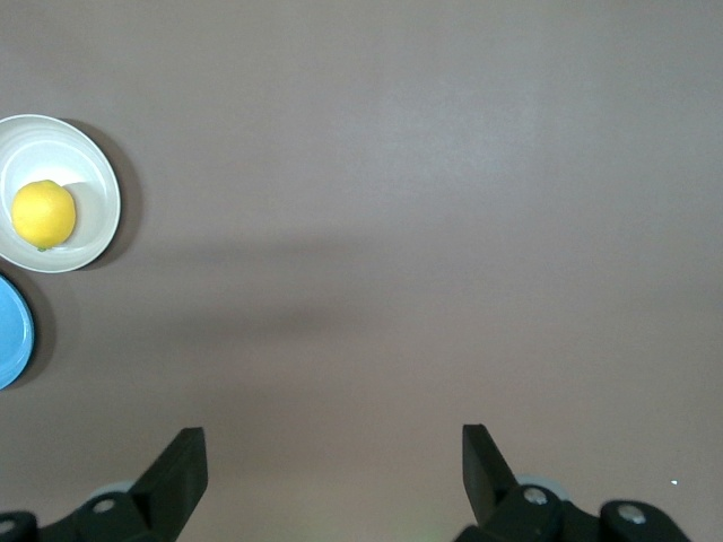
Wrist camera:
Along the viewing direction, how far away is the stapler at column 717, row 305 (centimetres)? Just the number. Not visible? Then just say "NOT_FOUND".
NOT_FOUND
Point column 254, row 330 — depth (centimetres)? Just the number.
59.2
From the camera, how far is the lemon at column 43, row 212 (centimetres)? Just the number. Not visible? Then just say "NOT_FOUND".
51.1
what is distance between point column 11, row 154 and point column 430, row 201
Report lengths in centimetres. Just the number.
53.8
